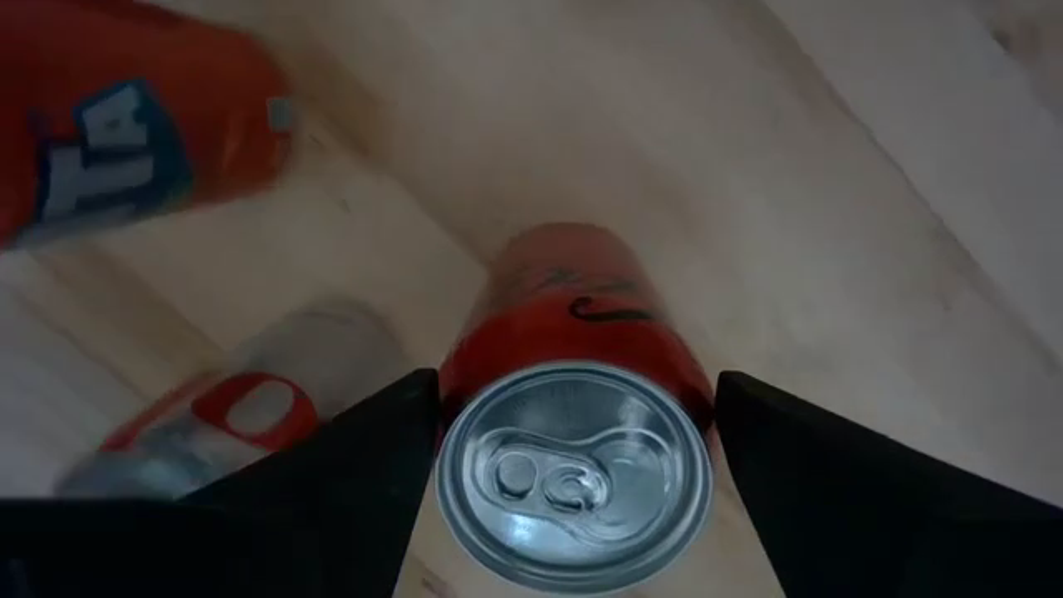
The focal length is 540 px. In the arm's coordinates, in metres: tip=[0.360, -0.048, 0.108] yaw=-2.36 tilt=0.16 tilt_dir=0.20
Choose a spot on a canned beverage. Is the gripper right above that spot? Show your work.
Canned beverage: at (573, 472)
Spot straight below the gripper: (584, 397)
Gap right in the picture: about -0.001 m
Gap up in the picture: about -0.010 m
Picture right, in the arm's axes = (cos(yaw), sin(yaw)) = (cos(-2.36), sin(-2.36)) = (-0.710, -0.704)
Picture up, in the arm's axes = (-sin(yaw), cos(yaw)) = (0.704, -0.710)
Move = gap right * picture right + gap up * picture up = -0.001 * (-0.710, -0.704) + (-0.010) * (0.704, -0.710) = (-0.006, 0.008) m
Target = tip + move = (0.360, -0.048) + (-0.006, 0.008) = (0.354, -0.040) m
Distance to move = sqrt((-0.006)^2 + 0.008^2) = 0.010 m
Lined up (within 0.02 m)? 0.010 < 0.02, so yes
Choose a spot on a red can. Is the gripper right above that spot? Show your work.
Red can: at (567, 308)
Spot straight below the gripper: (584, 397)
Gap right in the picture: about -0.005 m
Gap up in the picture: about 0.018 m
Picture right, in the arm's axes = (cos(yaw), sin(yaw)) = (cos(-2.36), sin(-2.36)) = (-0.710, -0.704)
Picture up, in the arm's axes = (-sin(yaw), cos(yaw)) = (0.704, -0.710)
Move = gap right * picture right + gap up * picture up = -0.005 * (-0.710, -0.704) + 0.018 * (0.704, -0.710) = (0.016, -0.009) m
Target = tip + move = (0.360, -0.048) + (0.016, -0.009) = (0.376, -0.057) m
Distance to move = sqrt(0.016^2 + (-0.009)^2) = 0.018 m
Lined up (within 0.02 m)? 0.018 < 0.02, so yes
